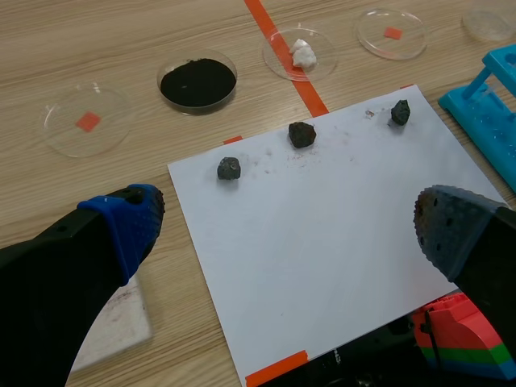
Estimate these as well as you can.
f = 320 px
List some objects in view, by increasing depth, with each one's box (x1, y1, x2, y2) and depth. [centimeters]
- red plastic block: [412, 293, 502, 350], 22.4 cm
- white paper sheet: [169, 86, 502, 385], 28.2 cm
- dark rock: [217, 157, 241, 180], 29.5 cm
- dark rock: [289, 122, 316, 148], 31.8 cm
- dark rock: [391, 100, 410, 126], 33.2 cm
- clear petri dish: [42, 82, 131, 157], 33.4 cm
- red plastic block: [76, 111, 101, 133], 33.4 cm
- black powder: [160, 59, 236, 107], 36.0 cm
- white chunk: [293, 46, 317, 69], 36.9 cm
- clear petri dish: [156, 49, 238, 115], 37.6 cm
- white chunk: [289, 39, 310, 54], 37.6 cm
- clear petri dish: [262, 27, 337, 81], 38.8 cm
- clear petri dish: [356, 9, 427, 60], 41.0 cm
- red plastic block: [384, 27, 403, 40], 41.1 cm
- clear petri dish: [463, 0, 516, 41], 42.6 cm

